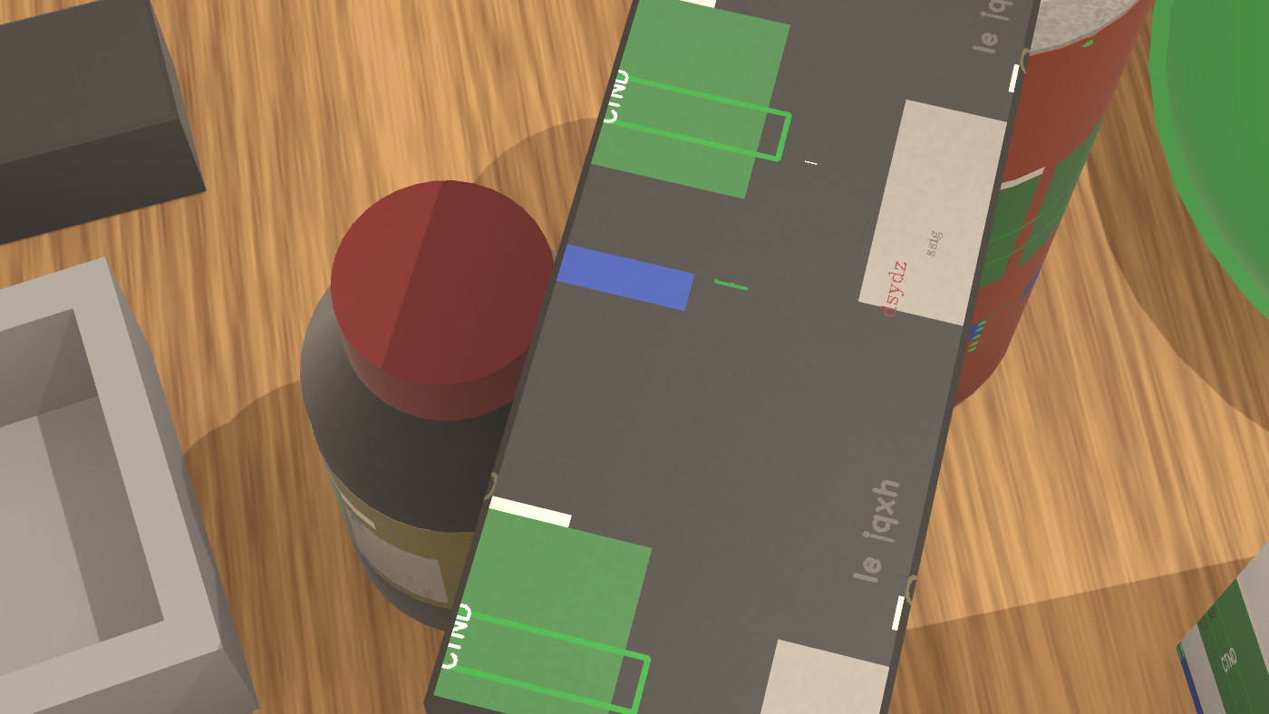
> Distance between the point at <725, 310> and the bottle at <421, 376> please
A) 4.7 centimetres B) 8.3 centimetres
B) 8.3 centimetres
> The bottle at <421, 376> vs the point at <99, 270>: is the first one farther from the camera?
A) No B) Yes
A) No
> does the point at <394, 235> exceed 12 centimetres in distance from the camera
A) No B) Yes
B) Yes
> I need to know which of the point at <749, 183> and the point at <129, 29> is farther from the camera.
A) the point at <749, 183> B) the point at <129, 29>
B) the point at <129, 29>
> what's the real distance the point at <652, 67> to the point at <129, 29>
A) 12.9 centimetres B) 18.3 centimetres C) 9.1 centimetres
B) 18.3 centimetres
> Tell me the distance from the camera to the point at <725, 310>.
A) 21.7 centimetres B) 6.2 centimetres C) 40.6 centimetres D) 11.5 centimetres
A) 21.7 centimetres
